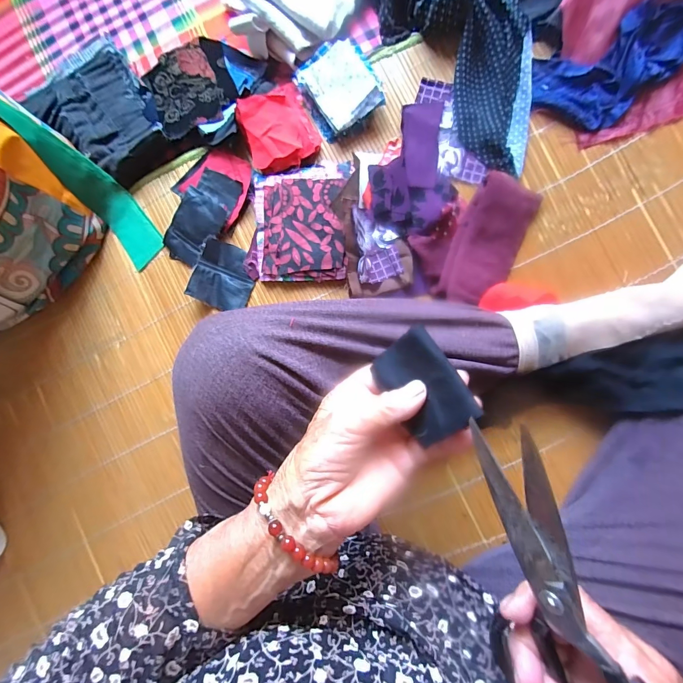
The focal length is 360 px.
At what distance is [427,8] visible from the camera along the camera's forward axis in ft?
1.24

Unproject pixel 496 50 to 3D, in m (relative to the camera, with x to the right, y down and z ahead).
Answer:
(0.167, -0.314, 0.383)

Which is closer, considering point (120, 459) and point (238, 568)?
point (238, 568)

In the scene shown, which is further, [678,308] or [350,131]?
[350,131]

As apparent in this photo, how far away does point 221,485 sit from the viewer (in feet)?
0.94

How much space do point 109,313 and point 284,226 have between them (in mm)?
248

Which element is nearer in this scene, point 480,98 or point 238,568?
point 238,568

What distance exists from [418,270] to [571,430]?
0.24m

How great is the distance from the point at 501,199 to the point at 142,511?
552 mm

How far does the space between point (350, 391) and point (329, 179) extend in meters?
0.26

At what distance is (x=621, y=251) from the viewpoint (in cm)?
39.4

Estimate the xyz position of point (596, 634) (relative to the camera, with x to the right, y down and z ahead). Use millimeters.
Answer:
(132, 152, 184)

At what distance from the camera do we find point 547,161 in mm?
398

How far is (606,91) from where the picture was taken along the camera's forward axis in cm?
38.4

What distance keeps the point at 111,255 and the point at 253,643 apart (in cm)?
43.8

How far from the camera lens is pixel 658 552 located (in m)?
0.29

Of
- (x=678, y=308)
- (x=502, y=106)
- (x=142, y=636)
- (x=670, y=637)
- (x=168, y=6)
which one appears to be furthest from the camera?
(x=168, y=6)

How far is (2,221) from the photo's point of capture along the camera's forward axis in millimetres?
338

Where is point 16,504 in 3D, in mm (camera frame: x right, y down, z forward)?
(-392, 196, 429)

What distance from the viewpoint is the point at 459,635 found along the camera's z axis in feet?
0.84

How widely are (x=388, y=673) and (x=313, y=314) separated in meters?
0.24

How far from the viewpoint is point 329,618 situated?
255mm

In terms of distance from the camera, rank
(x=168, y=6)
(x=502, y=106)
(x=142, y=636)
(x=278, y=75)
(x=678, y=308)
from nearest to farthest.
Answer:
(x=142, y=636) → (x=678, y=308) → (x=502, y=106) → (x=278, y=75) → (x=168, y=6)
